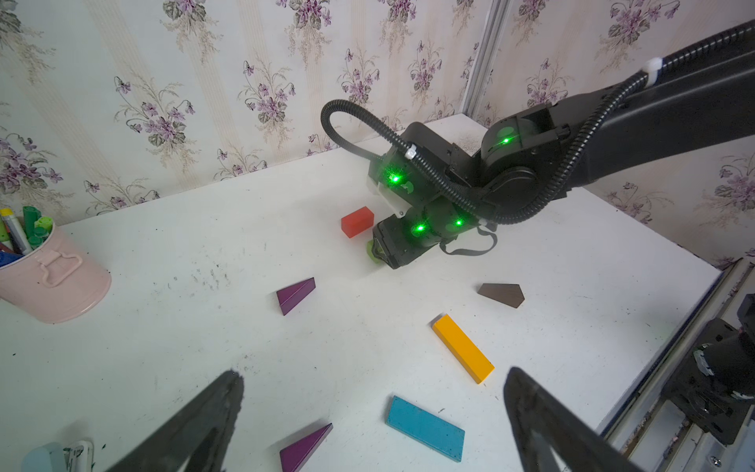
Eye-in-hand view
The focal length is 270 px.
Tell me how far the end effector's fingertips are from the red block.
Answer: It's 0.412 meters.
